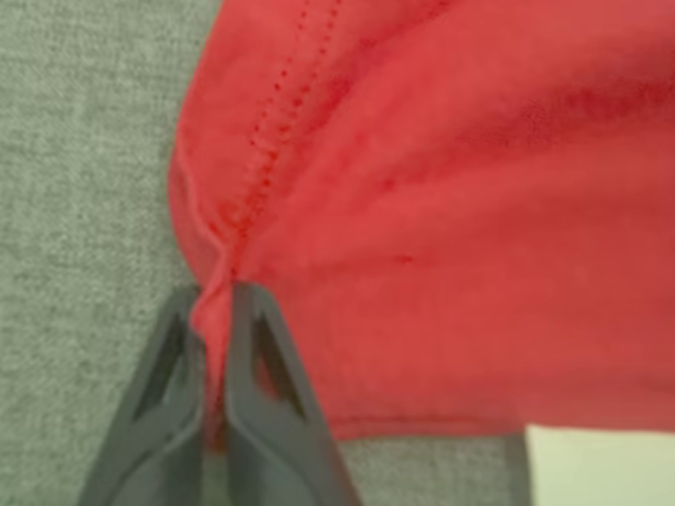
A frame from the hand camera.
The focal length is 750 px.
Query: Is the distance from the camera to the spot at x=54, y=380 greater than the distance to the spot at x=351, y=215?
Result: no
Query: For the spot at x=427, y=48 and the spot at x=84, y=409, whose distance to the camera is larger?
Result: the spot at x=427, y=48
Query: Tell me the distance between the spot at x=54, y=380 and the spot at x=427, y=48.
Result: 9.2 cm
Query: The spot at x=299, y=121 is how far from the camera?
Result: 12.6 cm
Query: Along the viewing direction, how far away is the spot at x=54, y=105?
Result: 11.7 cm
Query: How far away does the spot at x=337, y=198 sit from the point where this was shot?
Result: 12.1 cm
